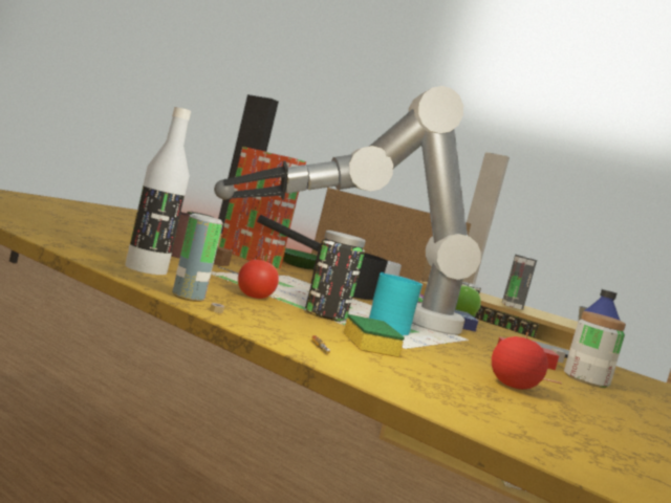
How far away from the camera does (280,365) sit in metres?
0.863

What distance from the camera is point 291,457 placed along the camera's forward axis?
2.279 metres

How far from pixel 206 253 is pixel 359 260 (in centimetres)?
28.2

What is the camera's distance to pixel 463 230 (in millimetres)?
1336

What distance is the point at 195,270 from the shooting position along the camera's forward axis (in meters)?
1.029

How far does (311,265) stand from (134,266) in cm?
66.2

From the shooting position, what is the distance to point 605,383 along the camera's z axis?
46.12 inches

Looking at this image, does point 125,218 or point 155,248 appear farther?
point 125,218

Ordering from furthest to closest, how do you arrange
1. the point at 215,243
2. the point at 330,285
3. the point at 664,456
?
1. the point at 330,285
2. the point at 215,243
3. the point at 664,456

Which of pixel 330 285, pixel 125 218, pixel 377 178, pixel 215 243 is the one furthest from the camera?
pixel 125 218

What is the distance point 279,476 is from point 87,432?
0.625 m

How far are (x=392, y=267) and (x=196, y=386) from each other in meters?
1.359

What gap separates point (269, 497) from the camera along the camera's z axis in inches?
77.02

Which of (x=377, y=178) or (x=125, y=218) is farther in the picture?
(x=125, y=218)

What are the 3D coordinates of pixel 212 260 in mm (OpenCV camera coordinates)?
(-196, 14, 1046)

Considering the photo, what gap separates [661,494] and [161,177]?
891mm

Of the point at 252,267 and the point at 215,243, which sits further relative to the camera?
the point at 252,267

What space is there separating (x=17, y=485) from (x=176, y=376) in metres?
1.134

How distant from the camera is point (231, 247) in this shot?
1.732 meters

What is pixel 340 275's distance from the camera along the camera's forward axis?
1.154 m

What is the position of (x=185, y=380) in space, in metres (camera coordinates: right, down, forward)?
(-0.637, 0.549, 2.780)

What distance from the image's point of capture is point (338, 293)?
1158 millimetres

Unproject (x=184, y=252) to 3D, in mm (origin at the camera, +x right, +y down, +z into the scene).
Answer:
(-239, 1, 1034)
